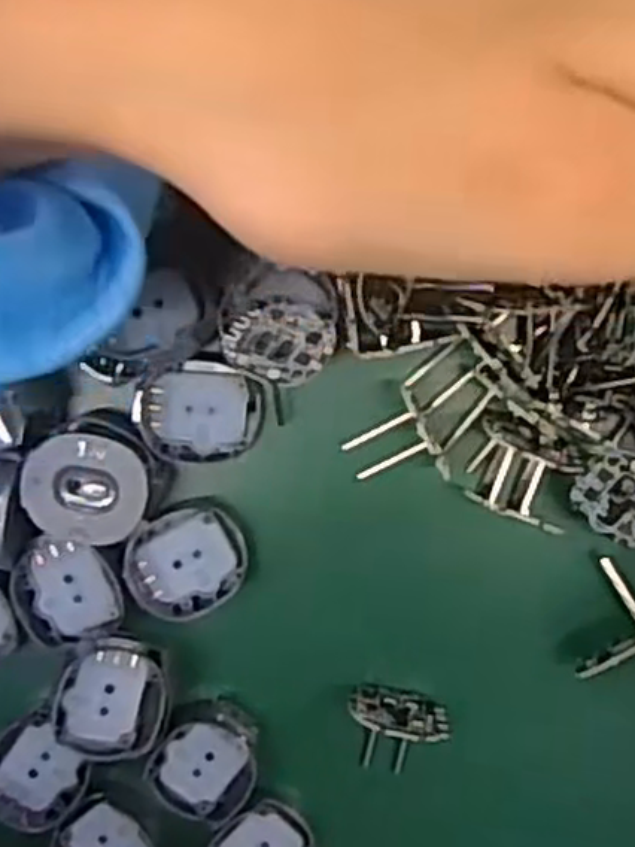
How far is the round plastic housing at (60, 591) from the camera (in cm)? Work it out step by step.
Endpoints: (8, 591), (122, 591)
Actual size ≈ 2.7 cm
Size in the image = 122 - 8 = 114 px
Focal length ≈ 1050 px
Depth = focal length * actual size / size in the image = 1050 * 2.7 / 114 = 24.9 cm
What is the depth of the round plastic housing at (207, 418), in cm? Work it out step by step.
Endpoints: (132, 411), (265, 411)
Actual size ≈ 3.1 cm
Size in the image = 265 - 132 = 133 px
Depth = focal length * actual size / size in the image = 1050 * 3.1 / 133 = 24.5 cm
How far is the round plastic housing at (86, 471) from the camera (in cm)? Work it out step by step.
Endpoints: (37, 528), (136, 431)
Actual size ≈ 3.2 cm
Size in the image = sqrt((136 - 37)^2 + (528 - 431)^2) = 139 px
Depth = focal length * actual size / size in the image = 1050 * 3.2 / 139 = 24.2 cm
